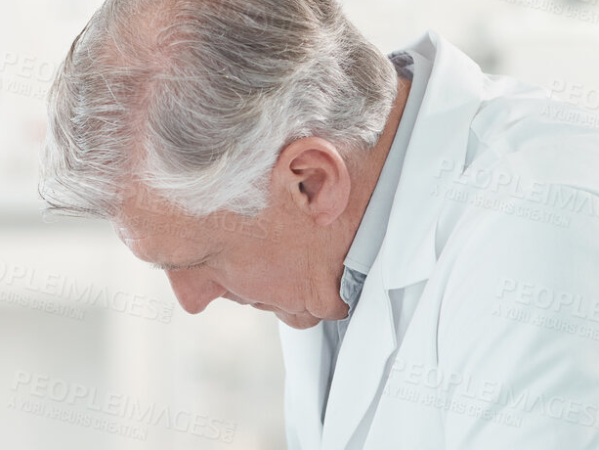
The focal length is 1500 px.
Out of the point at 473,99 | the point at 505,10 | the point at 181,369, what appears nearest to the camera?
the point at 473,99

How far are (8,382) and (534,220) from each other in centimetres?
465

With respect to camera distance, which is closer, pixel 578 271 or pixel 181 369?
pixel 578 271

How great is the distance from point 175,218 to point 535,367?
0.96 ft

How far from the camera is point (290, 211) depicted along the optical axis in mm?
1146

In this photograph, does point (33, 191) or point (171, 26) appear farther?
point (33, 191)

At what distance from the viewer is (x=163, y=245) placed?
113cm

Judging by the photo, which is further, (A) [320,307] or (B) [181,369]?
(B) [181,369]

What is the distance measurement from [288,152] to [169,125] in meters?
0.10

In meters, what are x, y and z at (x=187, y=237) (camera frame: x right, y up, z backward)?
(-0.08, -0.01, -1.13)

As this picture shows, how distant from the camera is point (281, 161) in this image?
3.61ft

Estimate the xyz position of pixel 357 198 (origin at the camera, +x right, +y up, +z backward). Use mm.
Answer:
(44, 21, -1184)

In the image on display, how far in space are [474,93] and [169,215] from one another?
277mm

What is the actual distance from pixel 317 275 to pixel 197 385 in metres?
2.72

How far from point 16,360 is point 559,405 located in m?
4.73

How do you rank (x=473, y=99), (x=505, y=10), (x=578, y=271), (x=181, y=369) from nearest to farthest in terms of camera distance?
1. (x=578, y=271)
2. (x=473, y=99)
3. (x=181, y=369)
4. (x=505, y=10)

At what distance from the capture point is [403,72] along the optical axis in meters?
1.26

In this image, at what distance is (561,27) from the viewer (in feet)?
14.5

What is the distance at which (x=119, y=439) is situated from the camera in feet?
16.8

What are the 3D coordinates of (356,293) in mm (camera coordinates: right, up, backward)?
(45, -56, -1237)

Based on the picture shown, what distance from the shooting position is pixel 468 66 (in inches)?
49.1

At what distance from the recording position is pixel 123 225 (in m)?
1.12

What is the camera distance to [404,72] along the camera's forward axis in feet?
4.14
